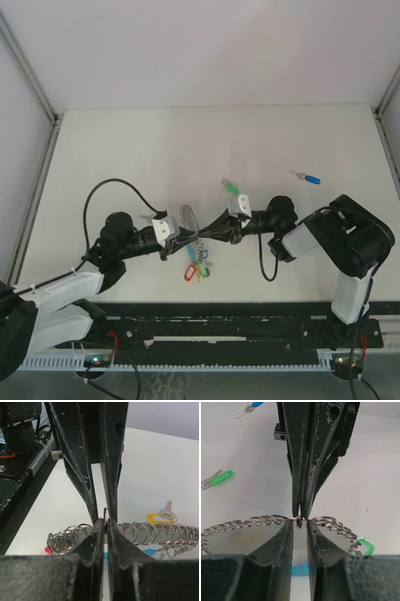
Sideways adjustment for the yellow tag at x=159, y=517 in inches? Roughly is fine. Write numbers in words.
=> right four inches
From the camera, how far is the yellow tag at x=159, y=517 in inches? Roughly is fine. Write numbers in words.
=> thirteen inches
